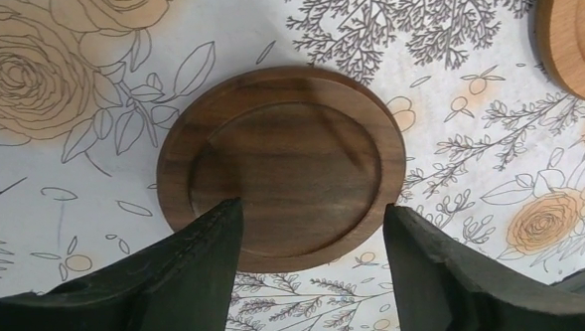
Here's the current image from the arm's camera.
1. Which object lies further away from the lens, point (459, 234) or point (53, 105)?
point (459, 234)
2. What depth would a depth sensor at the camera report for point (126, 184) (centimetres)?
~15.3 centimeters
3. distance from camera to the dark coaster at (280, 153) (centimetres)?
~14.7 centimeters
